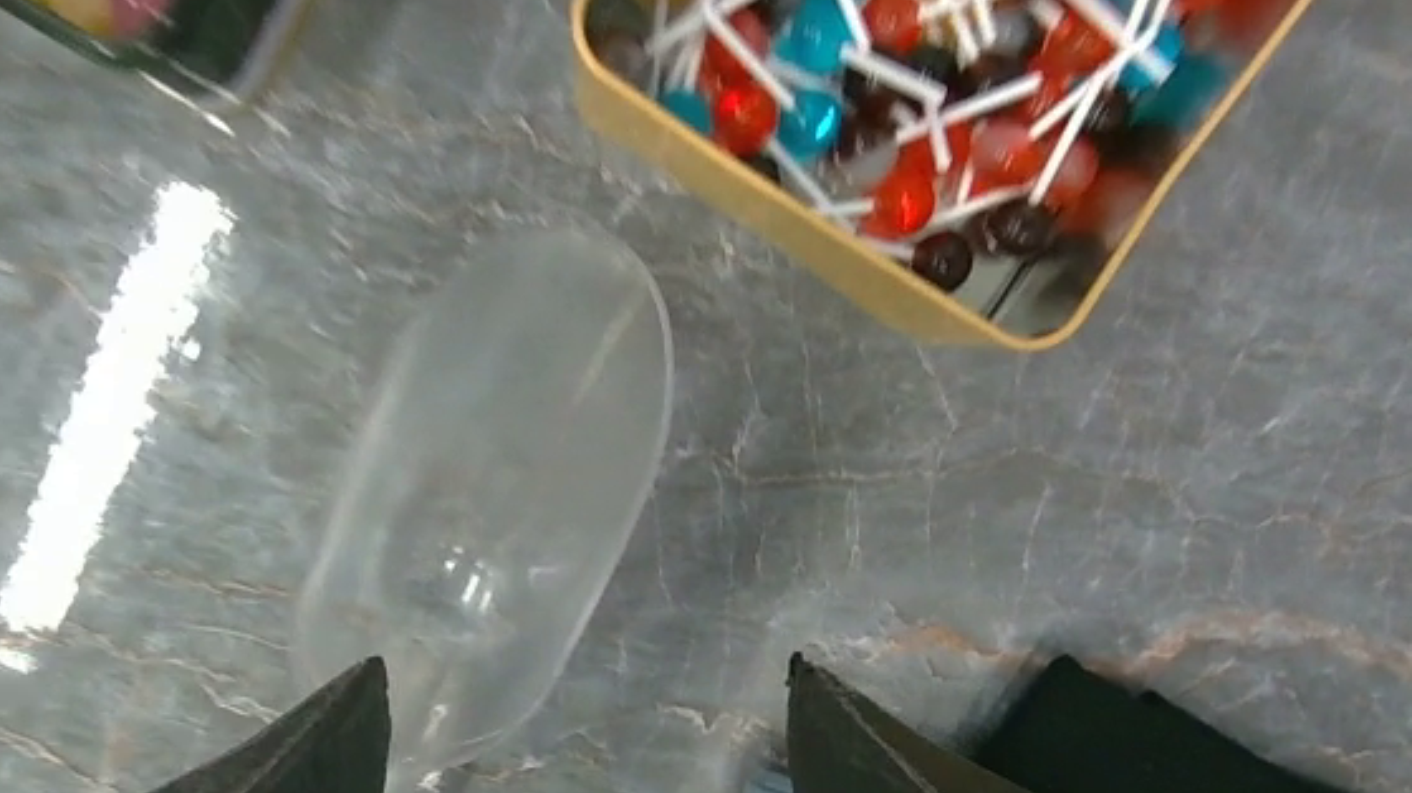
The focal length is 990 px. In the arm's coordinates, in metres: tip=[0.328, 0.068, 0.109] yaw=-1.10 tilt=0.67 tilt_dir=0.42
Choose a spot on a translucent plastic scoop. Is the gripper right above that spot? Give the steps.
Translucent plastic scoop: pixel (506, 458)
Spot straight below the gripper: (572, 553)
Error right in the image: about -0.016 m
Error up in the image: about 0.024 m
Image right, in the arm's axes = (cos(yaw), sin(yaw)) = (cos(-1.10), sin(-1.10)) = (0.454, -0.891)
Image up, in the arm's axes = (-sin(yaw), cos(yaw)) = (0.891, 0.454)
Move = error right * image right + error up * image up = -0.016 * (0.454, -0.891) + 0.024 * (0.891, 0.454) = (0.014, 0.025) m
Target = tip + move = (0.328, 0.068) + (0.014, 0.025) = (0.342, 0.093) m
Length of the move = sqrt(0.014^2 + 0.025^2) = 0.029 m
Lined up (within 0.02 m)? 0.029 >= 0.02, so no
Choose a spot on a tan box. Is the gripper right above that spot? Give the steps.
Tan box: pixel (617, 109)
Spot straight below the gripper: (572, 553)
Error right in the image: about 0.008 m
Error up in the image: about 0.096 m
Image right, in the arm's axes = (cos(yaw), sin(yaw)) = (cos(-1.10), sin(-1.10)) = (0.454, -0.891)
Image up, in the arm's axes = (-sin(yaw), cos(yaw)) = (0.891, 0.454)
Move = error right * image right + error up * image up = 0.008 * (0.454, -0.891) + 0.096 * (0.891, 0.454) = (0.089, 0.036) m
Target = tip + move = (0.328, 0.068) + (0.089, 0.036) = (0.417, 0.104) m
Length of the move = sqrt(0.089^2 + 0.036^2) = 0.096 m
Lined up (within 0.02 m)? 0.096 >= 0.02, so no
